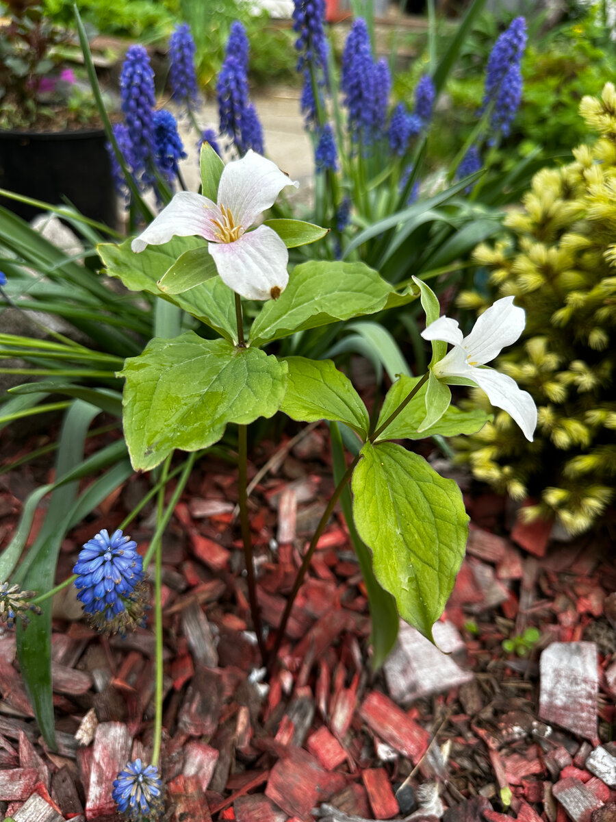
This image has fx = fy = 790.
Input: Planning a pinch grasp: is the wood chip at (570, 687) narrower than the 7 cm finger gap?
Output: yes
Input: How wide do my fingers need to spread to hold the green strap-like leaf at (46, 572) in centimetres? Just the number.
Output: 1.5
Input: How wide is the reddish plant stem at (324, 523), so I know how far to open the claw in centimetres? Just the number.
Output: 0.3
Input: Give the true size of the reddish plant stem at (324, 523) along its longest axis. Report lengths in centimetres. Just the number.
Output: 14.4
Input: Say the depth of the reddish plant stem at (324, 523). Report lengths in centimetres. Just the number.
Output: 34.3
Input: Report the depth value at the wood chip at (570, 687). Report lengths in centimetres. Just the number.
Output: 41.0
